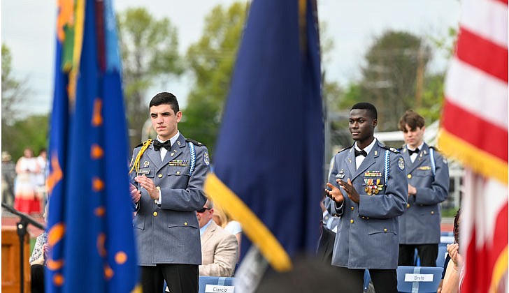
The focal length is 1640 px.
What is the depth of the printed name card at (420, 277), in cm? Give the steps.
Endpoints: (404, 277), (433, 277)
Physical span ≈ 25.8 cm
Span in the image = 433 − 404 = 29 px
Distance from the camera = focal length × physical span ÷ span in the image = 1640 × 25.8 ÷ 29 = 1459.0 cm
